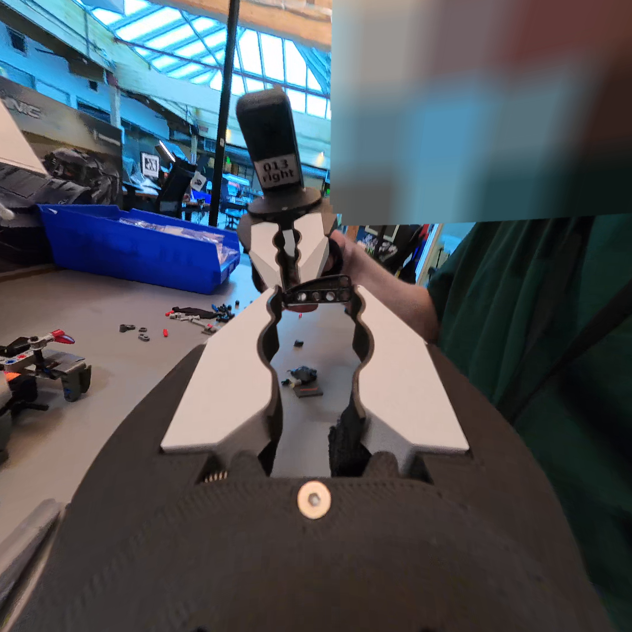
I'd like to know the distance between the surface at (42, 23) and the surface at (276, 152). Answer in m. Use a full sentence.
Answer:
The surface at (42, 23) and the surface at (276, 152) sit about 7.725 metres from each other.
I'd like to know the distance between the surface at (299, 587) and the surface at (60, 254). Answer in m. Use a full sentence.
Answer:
The surface at (299, 587) and the surface at (60, 254) sit about 0.624 metres from each other.
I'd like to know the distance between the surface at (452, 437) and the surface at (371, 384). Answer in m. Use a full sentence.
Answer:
The surface at (452, 437) and the surface at (371, 384) sit about 0.023 metres from each other.
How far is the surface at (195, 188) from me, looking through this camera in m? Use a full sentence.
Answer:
The surface at (195, 188) appears at a camera distance of 3.370 metres.
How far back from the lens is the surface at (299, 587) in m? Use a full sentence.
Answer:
The surface at (299, 587) appears at a camera distance of 0.040 metres.
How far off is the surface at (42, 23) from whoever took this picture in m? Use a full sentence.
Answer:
The photo places the surface at (42, 23) at a depth of 4.400 metres.
